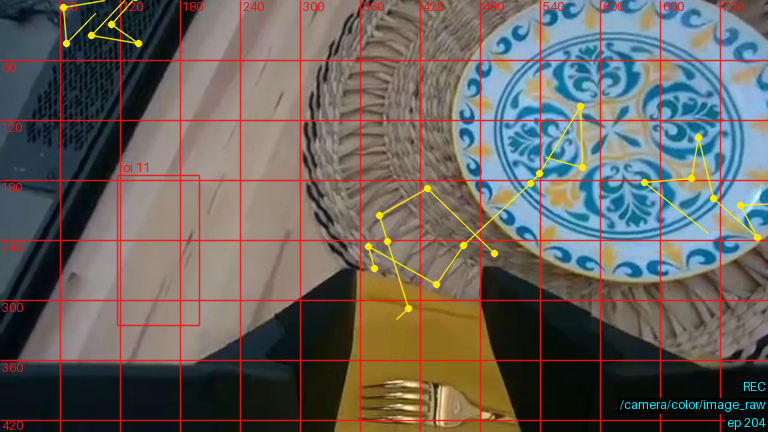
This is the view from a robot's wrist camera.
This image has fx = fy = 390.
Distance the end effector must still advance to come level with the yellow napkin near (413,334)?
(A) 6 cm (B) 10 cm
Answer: B
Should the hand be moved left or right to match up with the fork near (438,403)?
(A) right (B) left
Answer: A
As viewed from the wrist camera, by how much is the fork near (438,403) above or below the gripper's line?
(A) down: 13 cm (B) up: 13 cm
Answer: A
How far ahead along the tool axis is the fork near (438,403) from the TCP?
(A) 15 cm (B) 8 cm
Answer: B
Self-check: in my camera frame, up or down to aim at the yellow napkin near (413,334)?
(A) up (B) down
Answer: B
